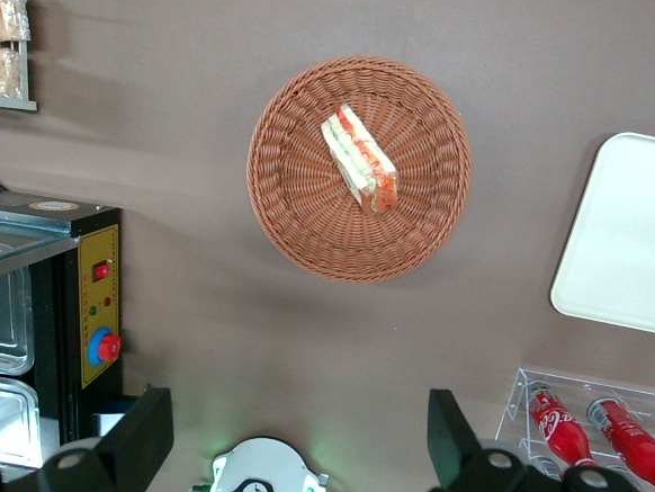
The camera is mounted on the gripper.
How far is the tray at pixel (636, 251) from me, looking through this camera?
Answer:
0.611 m
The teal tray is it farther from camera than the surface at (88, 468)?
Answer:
teal tray not found
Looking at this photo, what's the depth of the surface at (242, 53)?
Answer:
0.608 m
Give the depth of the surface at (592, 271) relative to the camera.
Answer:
0.625 m
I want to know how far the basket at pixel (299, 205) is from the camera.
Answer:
0.633 m
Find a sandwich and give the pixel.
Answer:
(359, 159)
